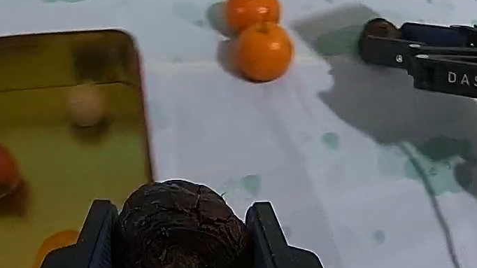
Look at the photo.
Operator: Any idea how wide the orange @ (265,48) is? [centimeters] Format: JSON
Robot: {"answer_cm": 3.8}
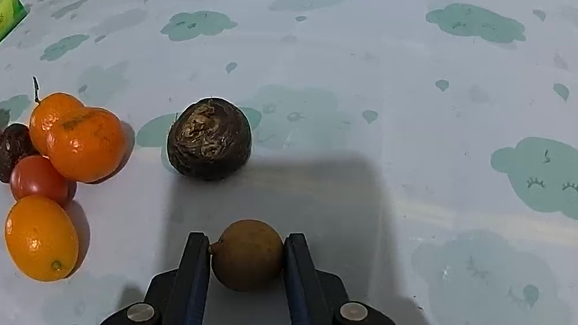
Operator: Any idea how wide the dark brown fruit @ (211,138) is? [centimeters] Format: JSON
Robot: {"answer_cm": 3.7}
